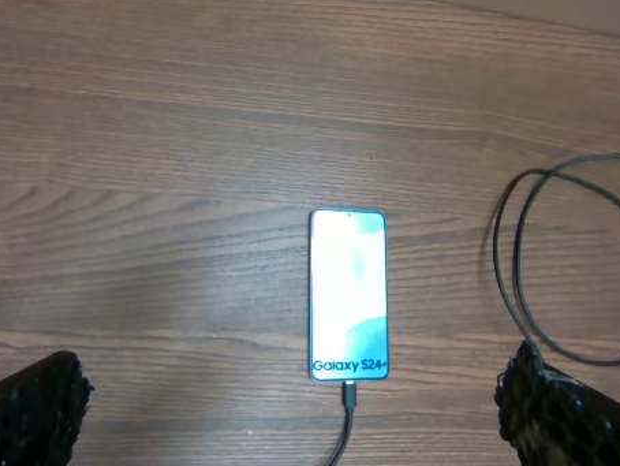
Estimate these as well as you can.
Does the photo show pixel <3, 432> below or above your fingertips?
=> In the photo, pixel <3, 432> is below the fingertips.
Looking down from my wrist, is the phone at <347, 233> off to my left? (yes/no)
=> No
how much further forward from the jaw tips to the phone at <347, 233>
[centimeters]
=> Roughly 30.6 cm ahead of the tips.
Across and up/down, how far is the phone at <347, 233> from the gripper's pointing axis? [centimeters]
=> The gripper should go 4.4 cm to the right and 12.5 cm down.
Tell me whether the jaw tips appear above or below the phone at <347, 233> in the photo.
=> The jaw tips appear below the phone at <347, 233> in the photo.
